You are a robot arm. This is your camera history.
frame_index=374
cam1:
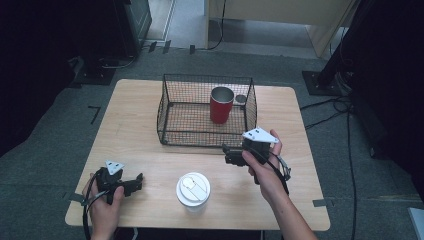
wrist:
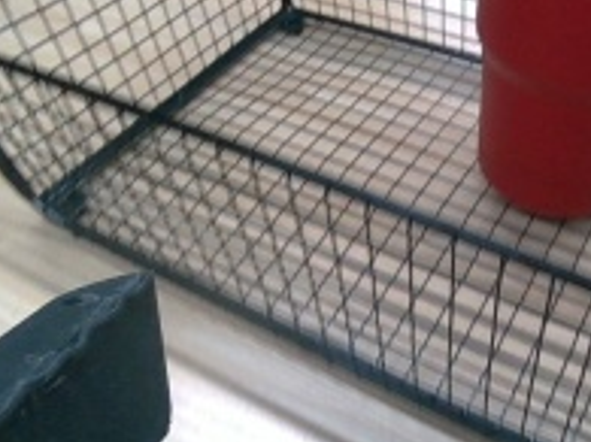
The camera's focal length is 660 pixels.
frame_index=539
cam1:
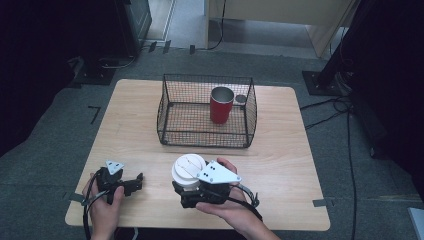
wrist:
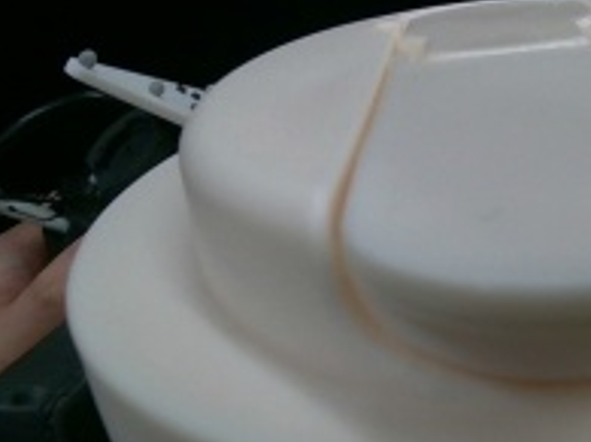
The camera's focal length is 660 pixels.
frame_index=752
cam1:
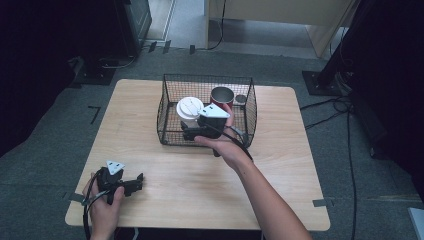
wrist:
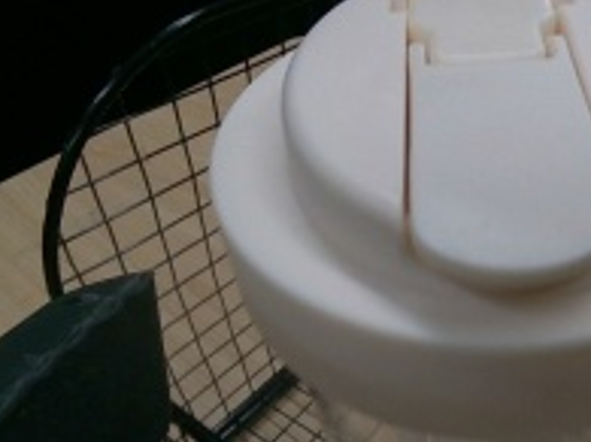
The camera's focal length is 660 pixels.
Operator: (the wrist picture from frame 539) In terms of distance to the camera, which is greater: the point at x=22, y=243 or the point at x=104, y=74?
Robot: Looking at the point at x=22, y=243 and the point at x=104, y=74, the one further back is the point at x=22, y=243.
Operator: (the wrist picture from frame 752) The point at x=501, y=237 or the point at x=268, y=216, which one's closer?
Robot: Comparing how far the point at x=268, y=216 and the point at x=501, y=237 are from the camera, the nearer is the point at x=501, y=237.
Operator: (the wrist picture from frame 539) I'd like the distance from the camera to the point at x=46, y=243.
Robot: The point at x=46, y=243 lies at roughly 30.0 cm from the camera.
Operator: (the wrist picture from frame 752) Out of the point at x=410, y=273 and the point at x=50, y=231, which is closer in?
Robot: Of the point at x=410, y=273 and the point at x=50, y=231, the one in front from the camera's view is the point at x=410, y=273.
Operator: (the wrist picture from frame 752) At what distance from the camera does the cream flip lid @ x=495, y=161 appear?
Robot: The cream flip lid @ x=495, y=161 lies at roughly 7.5 cm from the camera.
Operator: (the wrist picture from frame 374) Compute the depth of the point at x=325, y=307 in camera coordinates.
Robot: The distance from the camera to the point at x=325, y=307 is 27.3 cm.
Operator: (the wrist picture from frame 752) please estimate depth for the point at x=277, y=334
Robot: Relative to the camera, the point at x=277, y=334 sits at a depth of 8.8 cm.
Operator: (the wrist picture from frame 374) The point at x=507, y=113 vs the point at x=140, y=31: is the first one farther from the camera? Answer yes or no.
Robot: No.
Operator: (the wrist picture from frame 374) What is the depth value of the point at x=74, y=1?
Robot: The point at x=74, y=1 is at a depth of 50.6 cm.
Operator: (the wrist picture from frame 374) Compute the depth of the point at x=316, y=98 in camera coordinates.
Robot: The z-distance from the camera to the point at x=316, y=98 is 37.6 cm.
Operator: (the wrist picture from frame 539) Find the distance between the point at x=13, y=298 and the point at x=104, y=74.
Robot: A straight line from the point at x=13, y=298 to the point at x=104, y=74 would be 10.1 cm long.
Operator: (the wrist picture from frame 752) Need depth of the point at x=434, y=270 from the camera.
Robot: The point at x=434, y=270 lies at roughly 7.0 cm from the camera.
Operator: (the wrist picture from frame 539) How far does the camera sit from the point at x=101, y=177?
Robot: Seen from the camera, the point at x=101, y=177 lies at a depth of 27.1 cm.
